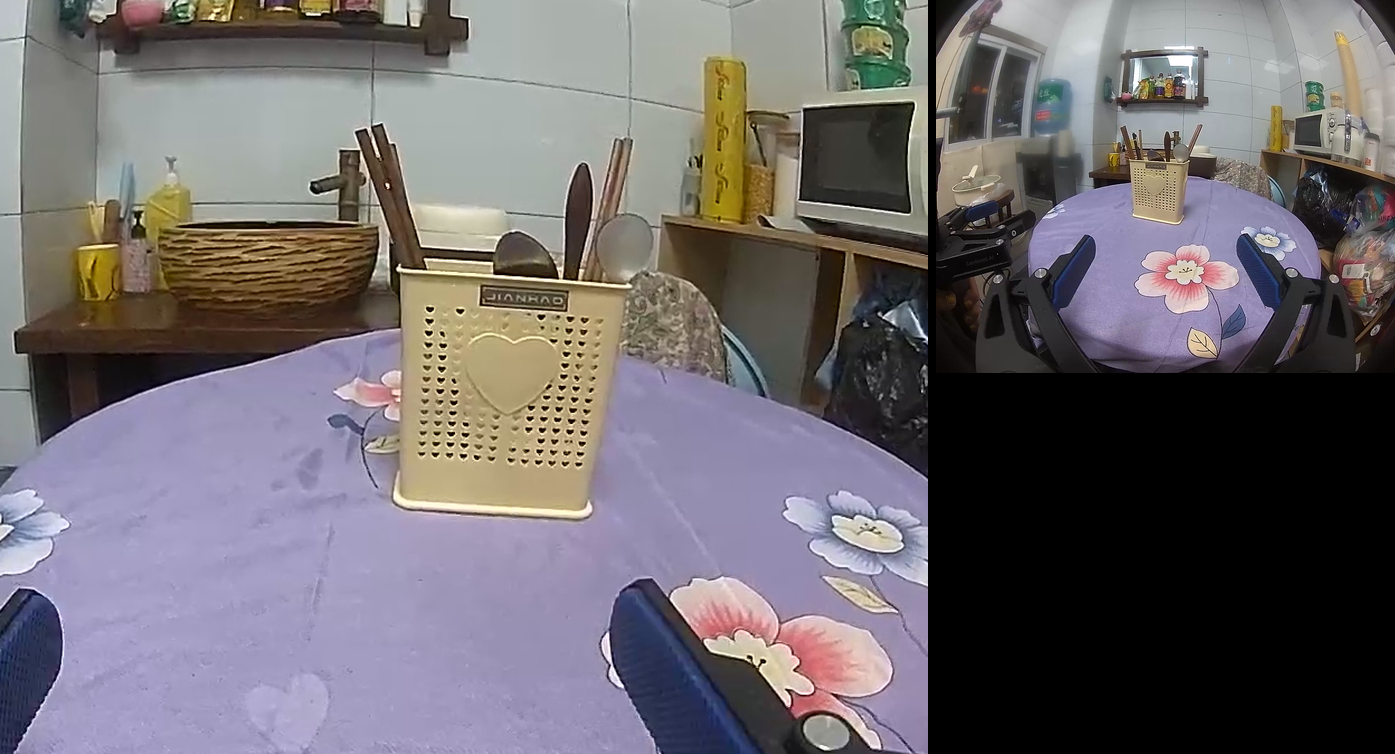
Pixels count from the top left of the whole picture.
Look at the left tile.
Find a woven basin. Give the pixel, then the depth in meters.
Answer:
(270,249), 0.987 meters

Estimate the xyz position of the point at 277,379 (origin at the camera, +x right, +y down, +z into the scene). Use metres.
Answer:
(-0.190, 0.003, 0.686)

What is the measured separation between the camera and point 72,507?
1.250ft

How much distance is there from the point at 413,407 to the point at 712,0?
5.195 ft

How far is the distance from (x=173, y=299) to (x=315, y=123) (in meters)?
0.501

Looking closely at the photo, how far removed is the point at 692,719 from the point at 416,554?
0.312 metres

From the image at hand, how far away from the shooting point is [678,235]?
1581 millimetres

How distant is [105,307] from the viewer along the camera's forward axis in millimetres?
1088

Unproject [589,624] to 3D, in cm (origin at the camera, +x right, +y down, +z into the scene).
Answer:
(6.8, 12.5, 33.2)

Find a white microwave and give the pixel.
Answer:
(893,160)

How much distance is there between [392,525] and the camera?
16.43 inches

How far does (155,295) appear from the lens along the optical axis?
1197mm

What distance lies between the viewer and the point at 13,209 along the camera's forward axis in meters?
0.901

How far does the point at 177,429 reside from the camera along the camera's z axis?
1.724ft

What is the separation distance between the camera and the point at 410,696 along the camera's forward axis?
0.268 metres

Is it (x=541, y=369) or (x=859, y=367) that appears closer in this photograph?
(x=541, y=369)

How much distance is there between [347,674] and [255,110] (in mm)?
1310

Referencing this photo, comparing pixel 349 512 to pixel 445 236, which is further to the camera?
pixel 445 236

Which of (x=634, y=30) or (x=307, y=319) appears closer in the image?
(x=307, y=319)
